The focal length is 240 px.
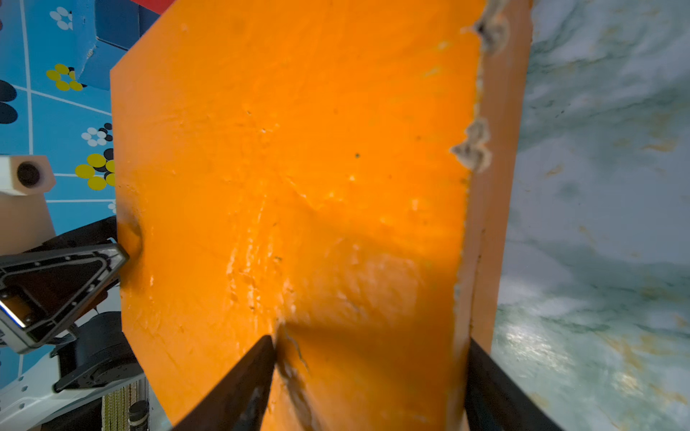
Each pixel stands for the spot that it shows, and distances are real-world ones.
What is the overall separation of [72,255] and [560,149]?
1.074ft

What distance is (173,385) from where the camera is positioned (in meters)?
0.167

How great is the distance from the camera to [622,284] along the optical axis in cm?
11.7

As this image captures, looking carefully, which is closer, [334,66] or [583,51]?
[334,66]

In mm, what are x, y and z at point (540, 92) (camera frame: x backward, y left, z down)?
(-133, -100, -61)

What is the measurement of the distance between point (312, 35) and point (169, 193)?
142mm

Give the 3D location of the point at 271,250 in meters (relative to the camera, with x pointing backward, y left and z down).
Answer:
(-0.093, 0.034, 0.014)

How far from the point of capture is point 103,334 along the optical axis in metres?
0.348

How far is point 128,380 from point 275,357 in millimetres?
454

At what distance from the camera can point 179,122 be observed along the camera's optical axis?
0.137m

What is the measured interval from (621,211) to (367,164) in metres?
0.137

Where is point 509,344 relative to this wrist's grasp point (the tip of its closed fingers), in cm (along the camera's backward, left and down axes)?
(-4.9, -8.9, 2.4)

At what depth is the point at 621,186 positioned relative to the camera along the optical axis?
0.117 m

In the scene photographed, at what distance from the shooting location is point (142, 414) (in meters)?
0.594

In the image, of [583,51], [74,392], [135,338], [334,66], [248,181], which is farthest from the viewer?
[74,392]

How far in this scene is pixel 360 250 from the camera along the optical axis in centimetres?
6.8

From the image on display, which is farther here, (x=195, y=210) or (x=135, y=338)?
(x=135, y=338)

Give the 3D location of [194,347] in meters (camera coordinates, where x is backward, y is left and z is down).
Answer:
(-0.141, 0.096, 0.075)

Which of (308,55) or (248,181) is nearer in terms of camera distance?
(308,55)

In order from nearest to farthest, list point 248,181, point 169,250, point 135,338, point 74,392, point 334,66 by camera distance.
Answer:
point 334,66 → point 248,181 → point 169,250 → point 135,338 → point 74,392

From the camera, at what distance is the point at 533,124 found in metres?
0.135

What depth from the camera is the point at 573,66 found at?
125mm

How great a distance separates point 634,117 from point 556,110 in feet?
0.100

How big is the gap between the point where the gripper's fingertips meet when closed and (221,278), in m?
0.074

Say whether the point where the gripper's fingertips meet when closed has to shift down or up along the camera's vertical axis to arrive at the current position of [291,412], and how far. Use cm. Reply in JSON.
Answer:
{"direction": "down", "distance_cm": 2.0}

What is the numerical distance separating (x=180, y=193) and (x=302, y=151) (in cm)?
11.0

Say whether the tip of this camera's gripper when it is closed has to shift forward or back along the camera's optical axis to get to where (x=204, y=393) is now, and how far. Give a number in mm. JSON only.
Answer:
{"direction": "back", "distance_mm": 25}
